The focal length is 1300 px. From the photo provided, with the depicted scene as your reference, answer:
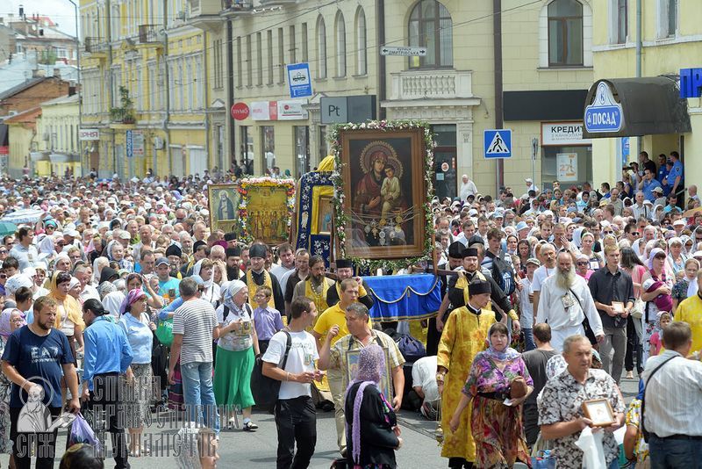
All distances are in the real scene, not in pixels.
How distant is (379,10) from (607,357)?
26245 mm

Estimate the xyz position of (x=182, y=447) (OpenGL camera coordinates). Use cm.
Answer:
(-118, -149, -908)

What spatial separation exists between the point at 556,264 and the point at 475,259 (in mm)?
1158

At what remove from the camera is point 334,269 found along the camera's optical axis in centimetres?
1600

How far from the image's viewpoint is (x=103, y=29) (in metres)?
79.6

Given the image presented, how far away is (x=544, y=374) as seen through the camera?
10.5 m

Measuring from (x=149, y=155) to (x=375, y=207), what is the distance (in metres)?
54.6

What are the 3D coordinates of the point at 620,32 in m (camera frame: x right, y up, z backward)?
(6.29, 4.70, -30.31)

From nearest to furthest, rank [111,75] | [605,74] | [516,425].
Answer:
[516,425]
[605,74]
[111,75]

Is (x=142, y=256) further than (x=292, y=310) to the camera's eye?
Yes

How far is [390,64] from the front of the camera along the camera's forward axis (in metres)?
38.4

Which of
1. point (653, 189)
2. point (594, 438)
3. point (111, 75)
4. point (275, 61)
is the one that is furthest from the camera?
point (111, 75)

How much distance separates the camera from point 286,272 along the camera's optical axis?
52.2 ft

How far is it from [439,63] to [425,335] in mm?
23467

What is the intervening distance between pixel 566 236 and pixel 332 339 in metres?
6.93

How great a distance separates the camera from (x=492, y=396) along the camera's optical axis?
9.55 meters

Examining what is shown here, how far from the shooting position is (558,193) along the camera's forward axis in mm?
27359

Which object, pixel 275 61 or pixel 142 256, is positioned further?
pixel 275 61

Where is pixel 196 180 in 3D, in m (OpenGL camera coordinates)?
(-5.77, 2.01, -48.47)

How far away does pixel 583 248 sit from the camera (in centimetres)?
1605

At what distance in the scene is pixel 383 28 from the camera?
38.7 metres

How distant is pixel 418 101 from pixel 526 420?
2719cm

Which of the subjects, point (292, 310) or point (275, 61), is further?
point (275, 61)
